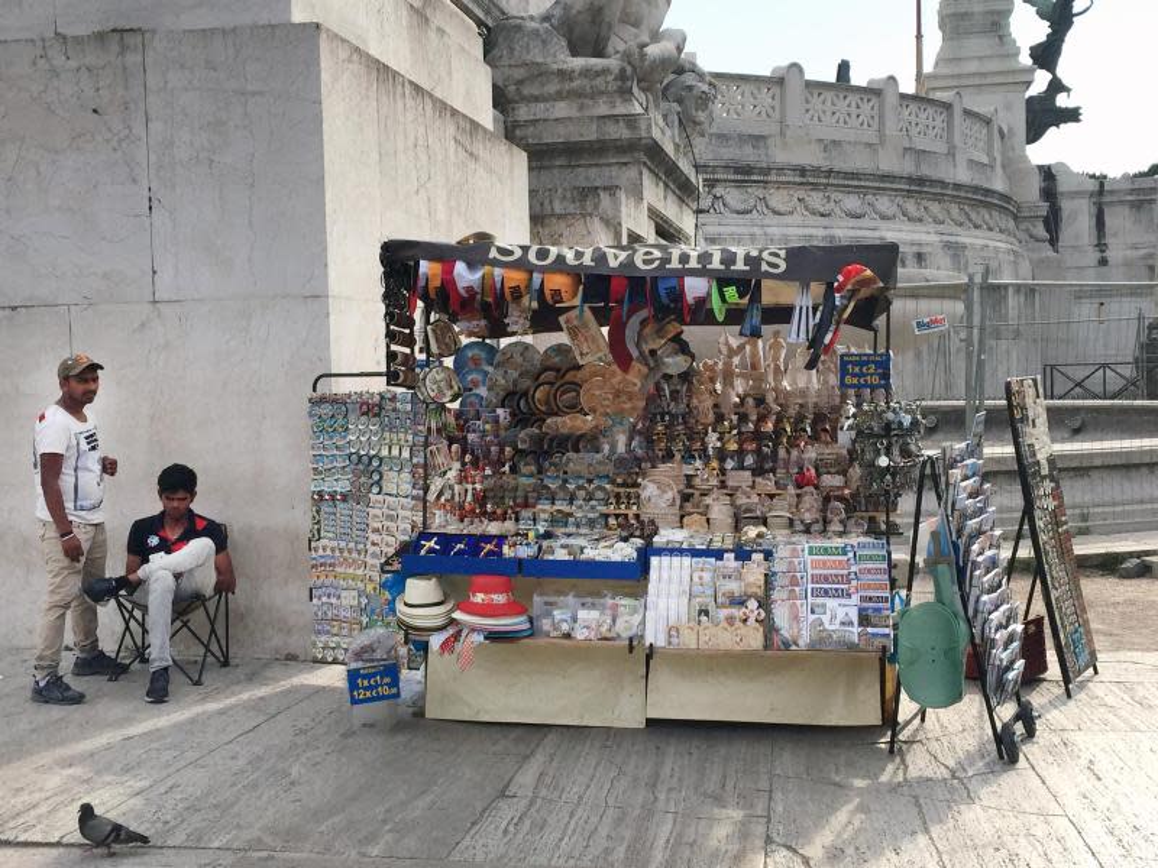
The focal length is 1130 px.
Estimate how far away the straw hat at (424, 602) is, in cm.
589.1
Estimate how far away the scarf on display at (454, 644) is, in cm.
584.0
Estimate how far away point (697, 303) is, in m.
5.898
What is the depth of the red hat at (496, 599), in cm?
582.8
